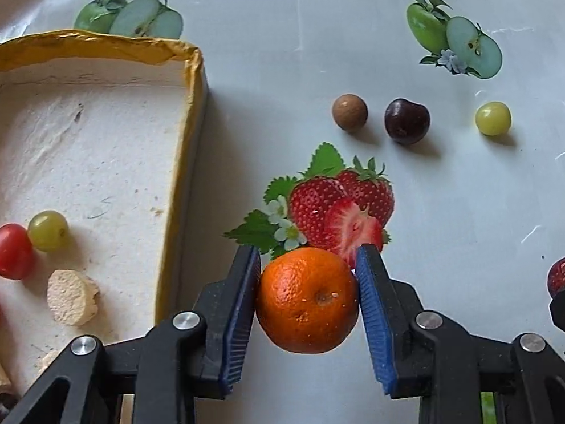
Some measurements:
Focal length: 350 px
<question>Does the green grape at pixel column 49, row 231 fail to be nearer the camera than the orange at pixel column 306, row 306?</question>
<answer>yes</answer>
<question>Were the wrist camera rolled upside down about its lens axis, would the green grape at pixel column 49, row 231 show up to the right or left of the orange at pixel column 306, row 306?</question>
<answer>right</answer>
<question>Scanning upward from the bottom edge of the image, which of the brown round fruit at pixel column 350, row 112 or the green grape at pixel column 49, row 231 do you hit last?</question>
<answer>the brown round fruit</answer>
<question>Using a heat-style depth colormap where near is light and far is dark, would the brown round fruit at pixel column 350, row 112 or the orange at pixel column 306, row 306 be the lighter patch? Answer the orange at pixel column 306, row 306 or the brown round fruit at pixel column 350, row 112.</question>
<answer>the orange</answer>
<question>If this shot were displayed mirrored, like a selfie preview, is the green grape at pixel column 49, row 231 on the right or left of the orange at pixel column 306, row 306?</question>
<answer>right</answer>
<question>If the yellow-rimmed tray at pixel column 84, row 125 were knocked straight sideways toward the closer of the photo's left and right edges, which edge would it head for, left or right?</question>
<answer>left</answer>
